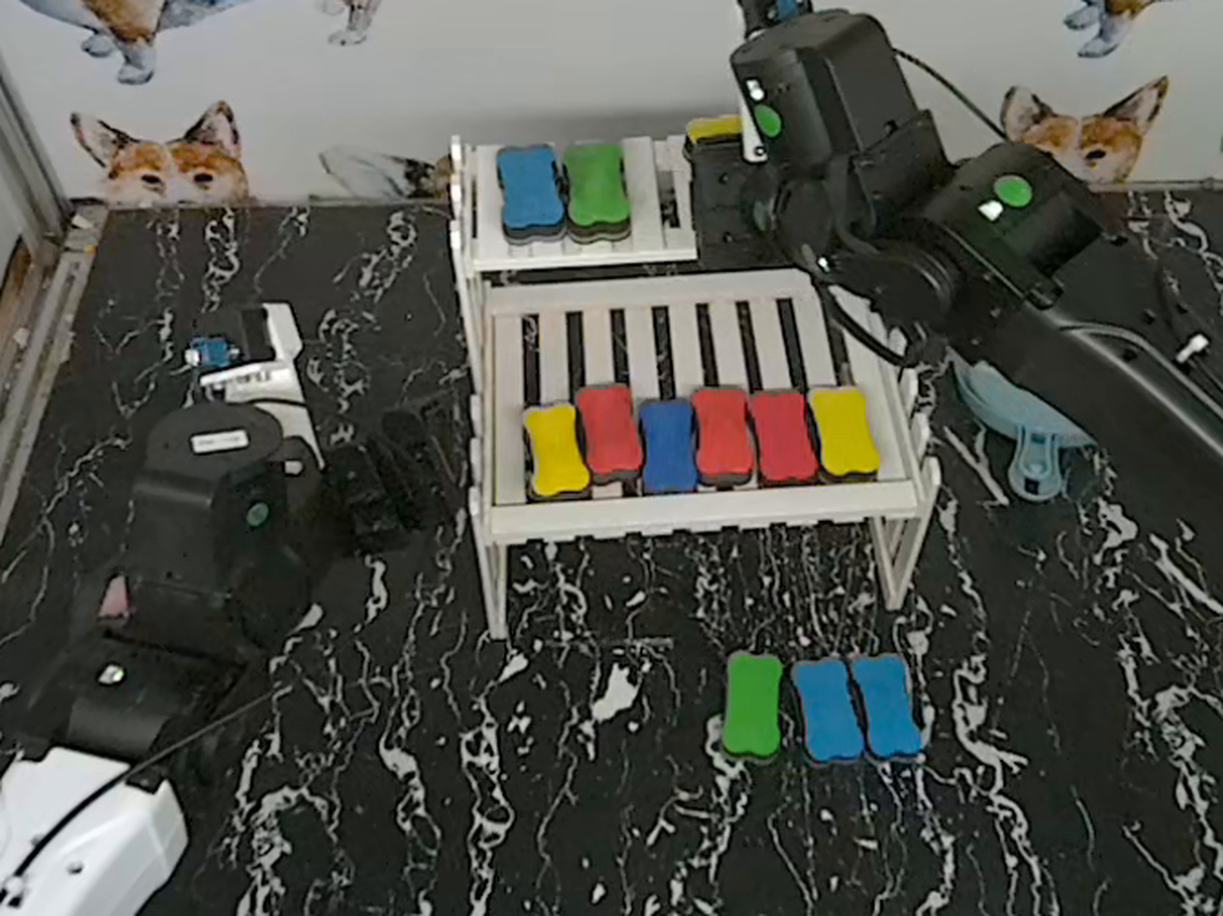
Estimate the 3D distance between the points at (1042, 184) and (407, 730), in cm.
59.6
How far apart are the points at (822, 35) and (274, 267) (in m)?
0.749
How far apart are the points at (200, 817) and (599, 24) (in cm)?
74.9
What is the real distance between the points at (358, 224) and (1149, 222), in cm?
72.0
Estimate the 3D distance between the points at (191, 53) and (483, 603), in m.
0.545
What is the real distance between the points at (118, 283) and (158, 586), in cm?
68.1
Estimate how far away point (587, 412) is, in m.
0.904
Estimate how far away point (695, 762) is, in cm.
91.1
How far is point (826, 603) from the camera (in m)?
0.980
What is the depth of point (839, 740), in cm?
89.8
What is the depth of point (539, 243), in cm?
83.2
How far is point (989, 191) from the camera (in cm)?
55.0
